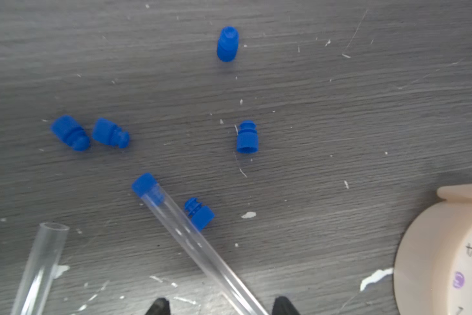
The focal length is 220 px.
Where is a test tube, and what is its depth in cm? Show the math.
Position in the image: (51, 238)
Edges: (14, 303), (41, 312)
Span in the image = sqrt((41 - 14)^2 + (312 - 303)^2) = 28 px
Real span ≈ 1.9 cm
Distance from the camera = focal length * real span / span in the image = 220 * 1.9 / 28 = 14.9 cm
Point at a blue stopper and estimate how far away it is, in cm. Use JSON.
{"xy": [66, 127], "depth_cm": 14.1}
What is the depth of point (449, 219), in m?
0.154
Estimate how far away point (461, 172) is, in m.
0.183
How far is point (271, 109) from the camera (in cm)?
16.8
